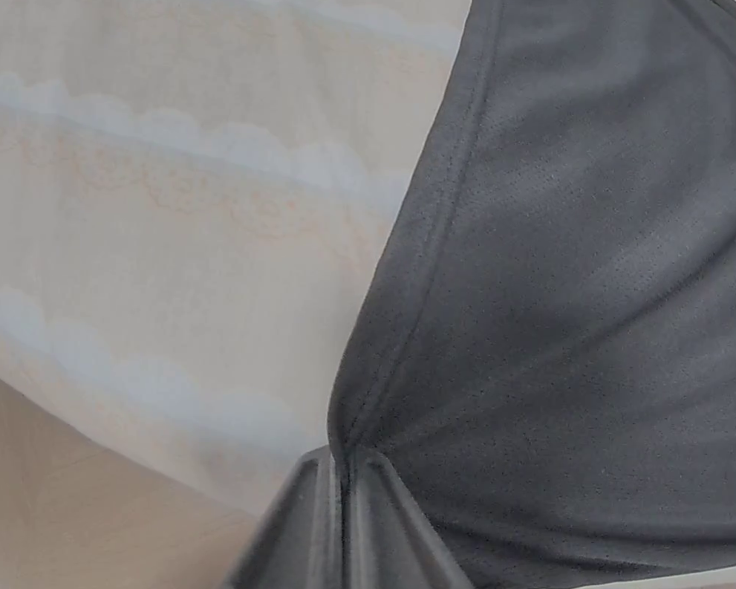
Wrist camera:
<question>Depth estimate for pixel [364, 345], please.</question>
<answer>About 101 millimetres.</answer>
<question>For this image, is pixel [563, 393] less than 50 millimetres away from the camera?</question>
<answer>No.</answer>
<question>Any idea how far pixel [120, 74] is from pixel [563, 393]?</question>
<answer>About 188 millimetres.</answer>
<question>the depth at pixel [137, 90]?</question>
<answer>About 115 millimetres.</answer>
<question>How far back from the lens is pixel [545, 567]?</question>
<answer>About 103 millimetres.</answer>
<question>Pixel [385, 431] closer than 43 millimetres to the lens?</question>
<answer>No.</answer>
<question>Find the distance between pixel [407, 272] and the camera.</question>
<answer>About 108 millimetres.</answer>
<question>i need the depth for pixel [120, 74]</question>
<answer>About 115 millimetres.</answer>
